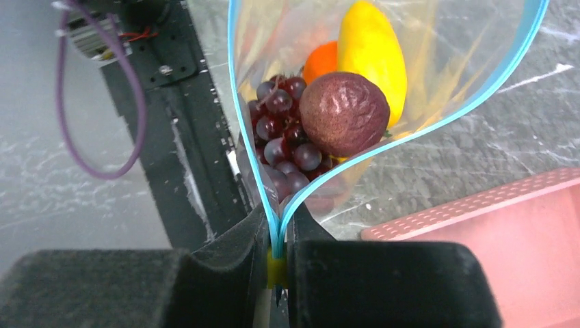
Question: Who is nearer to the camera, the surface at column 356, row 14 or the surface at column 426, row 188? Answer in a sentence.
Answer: The nearer to the camera, of the surface at column 356, row 14 and the surface at column 426, row 188, is the surface at column 356, row 14.

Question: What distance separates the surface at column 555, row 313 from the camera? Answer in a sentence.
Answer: The surface at column 555, row 313 sits 37.5 cm from the camera.

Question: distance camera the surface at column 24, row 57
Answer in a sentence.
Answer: In this image, the depth of the surface at column 24, row 57 is roughly 36.7 cm.

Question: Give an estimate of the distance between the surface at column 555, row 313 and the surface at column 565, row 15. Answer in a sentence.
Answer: The segment joining the surface at column 555, row 313 and the surface at column 565, row 15 has a length of 37.5 cm.

